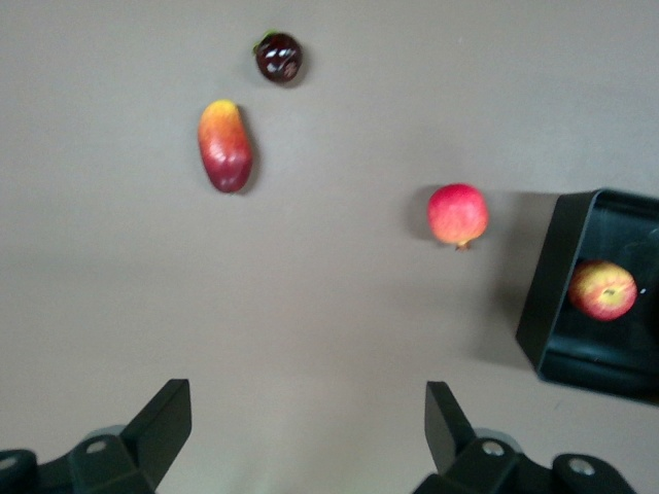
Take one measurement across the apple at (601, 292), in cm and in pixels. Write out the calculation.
True span ≈ 7.2 cm
Edge pixels: (591, 317), (614, 264)
Apparent span = sqrt((614 - 591)^2 + (317 - 264)^2) = 58 px
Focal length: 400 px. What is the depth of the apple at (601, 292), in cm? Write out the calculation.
Depth = focal length * true span / apparent span = 400 * 7.2 / 58 = 49.7 cm
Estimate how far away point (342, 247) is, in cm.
58.0
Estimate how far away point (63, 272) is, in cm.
62.4
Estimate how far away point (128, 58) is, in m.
0.554
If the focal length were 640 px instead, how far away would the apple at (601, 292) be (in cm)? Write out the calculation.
Depth = focal length * true span / apparent span = 640 * 7.2 / 58 = 79.4 cm
